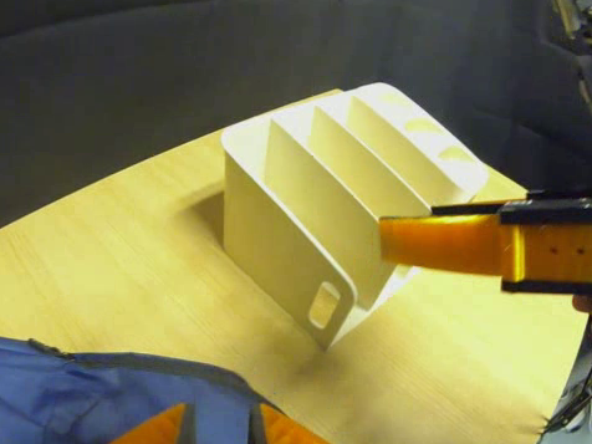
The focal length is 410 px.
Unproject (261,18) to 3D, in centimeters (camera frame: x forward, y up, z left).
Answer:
(61.3, 40.5, 3.9)

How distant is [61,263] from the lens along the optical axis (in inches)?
19.68

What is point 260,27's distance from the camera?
0.633 m

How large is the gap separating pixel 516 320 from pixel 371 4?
0.816 meters

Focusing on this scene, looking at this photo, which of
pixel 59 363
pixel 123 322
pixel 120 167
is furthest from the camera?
pixel 120 167

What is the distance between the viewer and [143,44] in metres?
0.490

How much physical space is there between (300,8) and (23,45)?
1.667 feet

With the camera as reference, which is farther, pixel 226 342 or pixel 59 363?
pixel 226 342

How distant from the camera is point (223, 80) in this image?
0.673 m

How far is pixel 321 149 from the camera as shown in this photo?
1.993 feet

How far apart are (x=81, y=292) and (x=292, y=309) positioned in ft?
0.951

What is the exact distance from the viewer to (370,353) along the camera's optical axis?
1.665 feet

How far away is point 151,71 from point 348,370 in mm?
566

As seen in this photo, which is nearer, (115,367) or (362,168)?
(115,367)

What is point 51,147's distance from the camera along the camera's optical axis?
495 millimetres

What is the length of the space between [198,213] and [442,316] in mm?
433

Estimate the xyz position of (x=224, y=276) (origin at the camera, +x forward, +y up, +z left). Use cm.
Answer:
(55.1, -8.8, 10.0)

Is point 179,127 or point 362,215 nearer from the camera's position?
point 362,215

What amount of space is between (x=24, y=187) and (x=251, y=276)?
0.382 m

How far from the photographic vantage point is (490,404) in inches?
18.78

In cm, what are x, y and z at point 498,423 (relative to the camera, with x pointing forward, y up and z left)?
(45.5, -31.1, -31.3)

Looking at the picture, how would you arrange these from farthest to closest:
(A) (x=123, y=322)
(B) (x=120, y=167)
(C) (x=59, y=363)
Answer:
(B) (x=120, y=167), (A) (x=123, y=322), (C) (x=59, y=363)

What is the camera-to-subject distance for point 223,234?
2.003 ft
